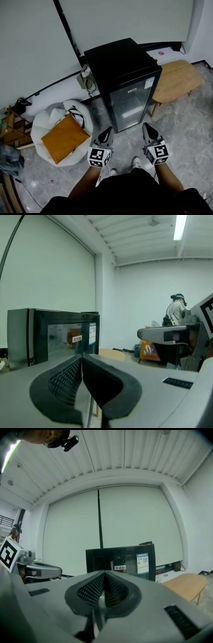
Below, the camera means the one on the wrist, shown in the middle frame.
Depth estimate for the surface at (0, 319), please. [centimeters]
Depth: 47.7 centimeters.
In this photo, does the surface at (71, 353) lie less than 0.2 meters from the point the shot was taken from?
No
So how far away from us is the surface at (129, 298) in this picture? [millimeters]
About 2652 millimeters.
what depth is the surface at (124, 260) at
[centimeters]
Roughly 248.0 centimeters.
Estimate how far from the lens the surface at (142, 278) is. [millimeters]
The camera is 2504 millimeters from the surface at (142, 278).
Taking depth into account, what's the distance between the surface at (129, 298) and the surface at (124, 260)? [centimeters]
The distance is about 119.4 centimeters.
